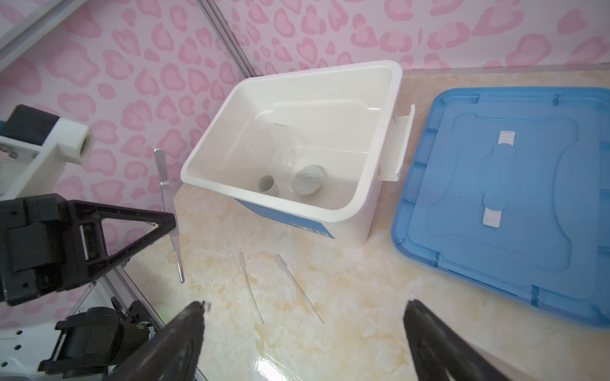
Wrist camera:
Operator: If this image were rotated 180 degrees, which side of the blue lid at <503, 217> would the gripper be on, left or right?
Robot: right
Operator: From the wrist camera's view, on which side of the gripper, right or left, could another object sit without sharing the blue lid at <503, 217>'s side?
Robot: left
